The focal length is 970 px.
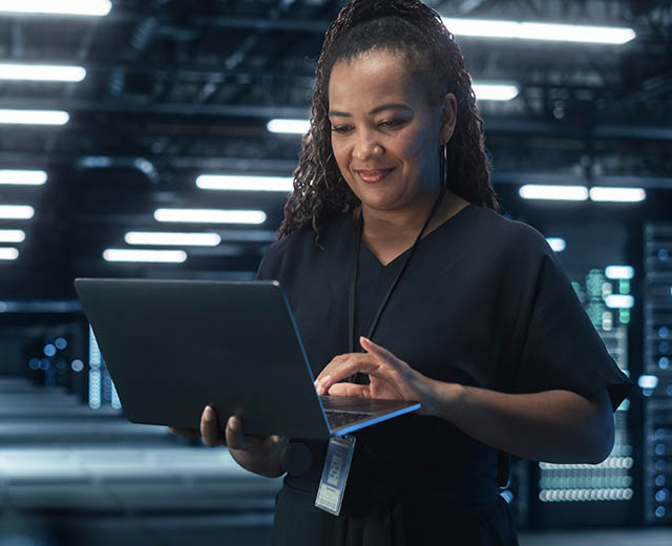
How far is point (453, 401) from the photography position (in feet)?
4.18

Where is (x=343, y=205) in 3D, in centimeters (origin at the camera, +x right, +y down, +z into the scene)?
(1, -11, 164)

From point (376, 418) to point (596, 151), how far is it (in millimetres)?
16842

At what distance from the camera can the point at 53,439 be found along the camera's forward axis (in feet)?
58.0

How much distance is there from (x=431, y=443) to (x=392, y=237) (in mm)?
335

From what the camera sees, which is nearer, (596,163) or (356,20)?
(356,20)

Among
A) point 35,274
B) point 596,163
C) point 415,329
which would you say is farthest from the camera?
point 35,274

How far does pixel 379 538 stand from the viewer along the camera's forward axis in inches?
51.9

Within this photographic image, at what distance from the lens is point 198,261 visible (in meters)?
24.5

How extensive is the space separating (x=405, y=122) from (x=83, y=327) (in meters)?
28.4

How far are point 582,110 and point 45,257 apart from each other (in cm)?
1554

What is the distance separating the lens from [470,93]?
1577mm

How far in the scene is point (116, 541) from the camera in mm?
7750

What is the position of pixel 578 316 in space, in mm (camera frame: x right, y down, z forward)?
(350, 63, 1397)

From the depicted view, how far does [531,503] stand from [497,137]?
7.26m

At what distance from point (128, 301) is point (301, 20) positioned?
889 cm

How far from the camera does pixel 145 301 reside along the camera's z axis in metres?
1.21

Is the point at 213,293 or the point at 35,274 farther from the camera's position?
the point at 35,274

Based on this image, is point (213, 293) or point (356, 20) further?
point (356, 20)

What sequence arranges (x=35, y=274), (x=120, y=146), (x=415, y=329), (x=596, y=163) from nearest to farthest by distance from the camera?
(x=415, y=329) < (x=120, y=146) < (x=596, y=163) < (x=35, y=274)

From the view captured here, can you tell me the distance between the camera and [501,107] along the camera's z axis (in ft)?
54.2

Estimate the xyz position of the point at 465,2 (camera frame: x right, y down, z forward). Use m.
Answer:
(1.34, -2.80, 10.02)

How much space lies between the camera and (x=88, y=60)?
9.67 m
